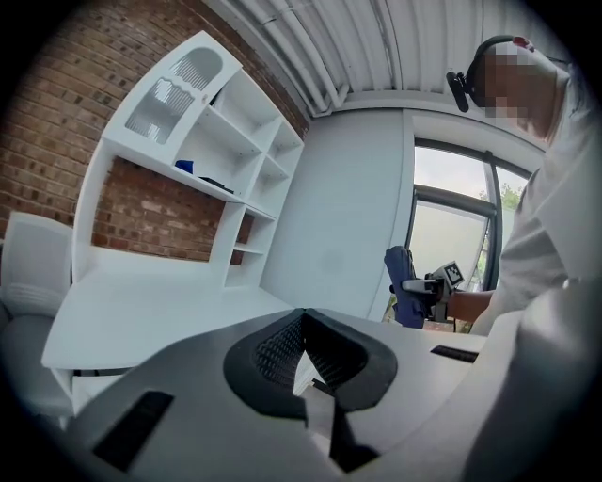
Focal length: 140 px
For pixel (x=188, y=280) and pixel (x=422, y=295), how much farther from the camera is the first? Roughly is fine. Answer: Around 15 inches
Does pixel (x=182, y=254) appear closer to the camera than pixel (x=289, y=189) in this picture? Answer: Yes
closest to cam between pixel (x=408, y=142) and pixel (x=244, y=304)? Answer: Pixel (x=244, y=304)
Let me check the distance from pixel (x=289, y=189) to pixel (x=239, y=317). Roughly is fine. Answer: Around 48 inches
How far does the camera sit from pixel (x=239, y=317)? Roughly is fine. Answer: Around 21 inches
